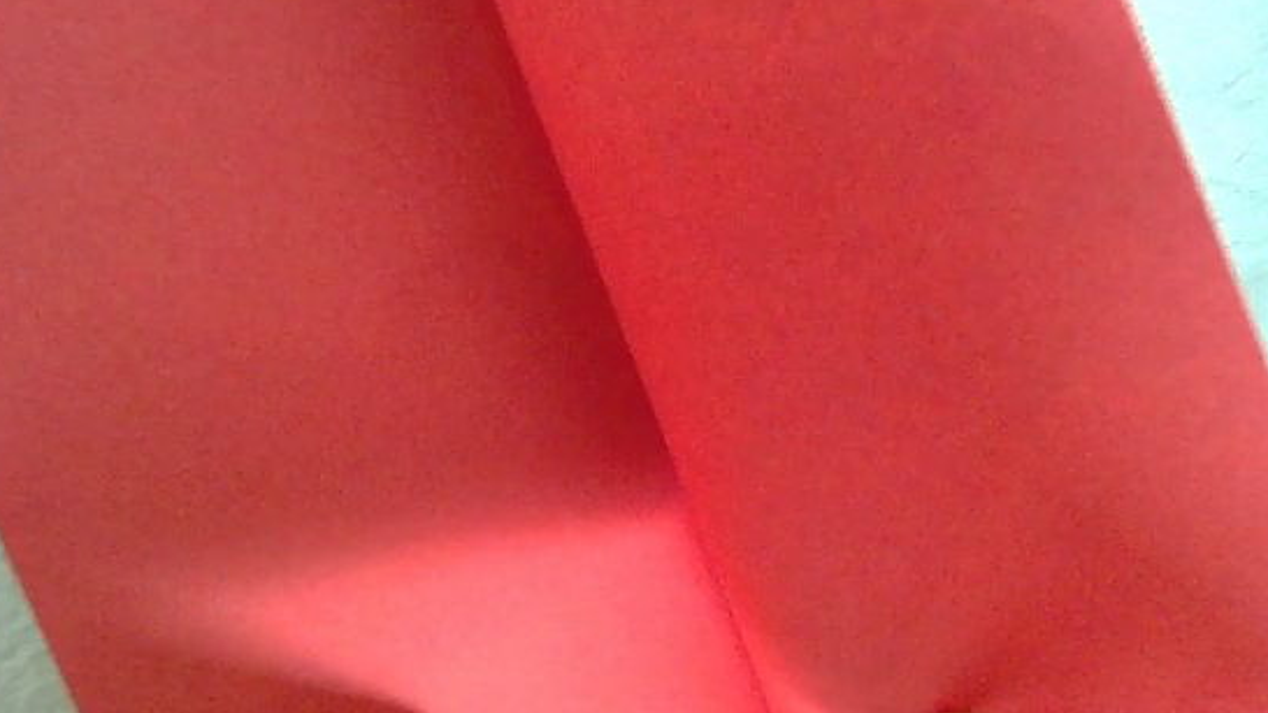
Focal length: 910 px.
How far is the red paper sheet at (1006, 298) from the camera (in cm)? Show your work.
Physical size ≈ 4.7 cm
Edge pixels: (665, 431), (1206, 221)
Size in the image = √((1206 - 665)² + (431 - 221)²) = 580 px
Distance = focal length · physical size / size in the image = 910 · 4.7 / 580 = 7.4 cm
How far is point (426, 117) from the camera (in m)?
0.068
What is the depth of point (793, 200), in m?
0.070
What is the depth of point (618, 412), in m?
0.089
